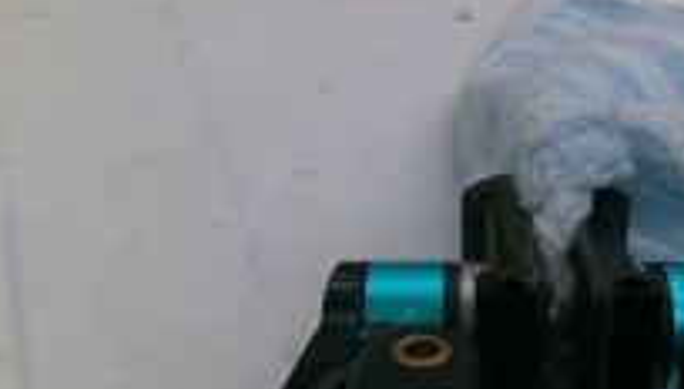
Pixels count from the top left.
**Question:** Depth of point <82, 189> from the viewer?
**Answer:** Roughly 0.201 m from the viewpoint.

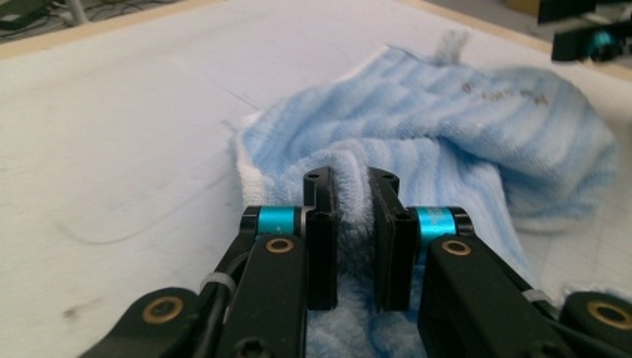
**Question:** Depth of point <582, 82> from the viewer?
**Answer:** Roughly 0.352 m from the viewpoint.

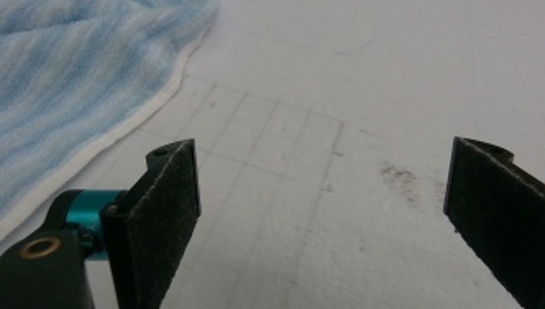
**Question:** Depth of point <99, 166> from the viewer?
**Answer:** Roughly 0.171 m from the viewpoint.

